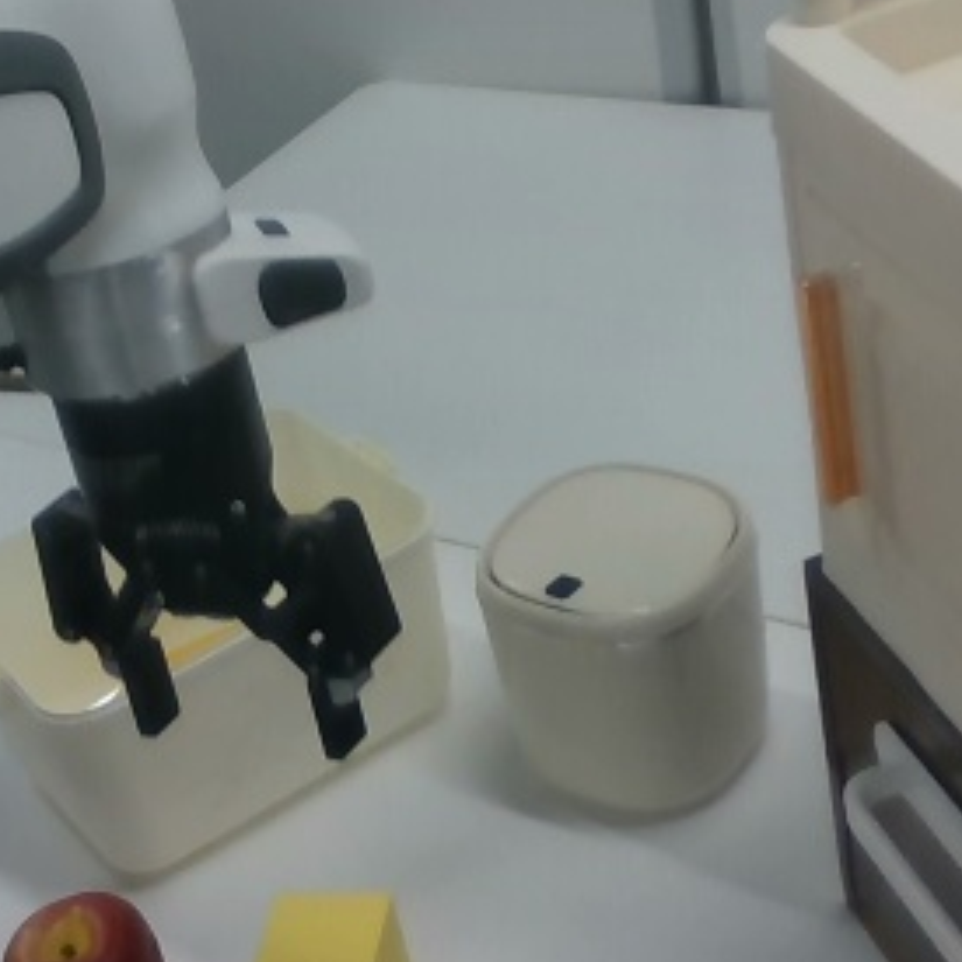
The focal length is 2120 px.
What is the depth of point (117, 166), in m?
0.713
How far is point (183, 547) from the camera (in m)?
0.805
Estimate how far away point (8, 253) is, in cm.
67.4
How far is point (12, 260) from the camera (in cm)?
67.8
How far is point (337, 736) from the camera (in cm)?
81.4
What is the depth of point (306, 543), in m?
0.768
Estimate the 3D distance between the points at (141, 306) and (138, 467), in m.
0.064
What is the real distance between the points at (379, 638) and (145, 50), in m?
0.233
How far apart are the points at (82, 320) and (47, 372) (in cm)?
3.0
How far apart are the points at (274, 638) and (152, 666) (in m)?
0.088
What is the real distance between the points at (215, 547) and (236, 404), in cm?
5.9
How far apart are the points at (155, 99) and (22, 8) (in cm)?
5.8
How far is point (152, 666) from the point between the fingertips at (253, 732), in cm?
5.1
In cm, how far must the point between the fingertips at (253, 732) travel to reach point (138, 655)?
5.6
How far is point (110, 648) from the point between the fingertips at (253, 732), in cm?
6.7
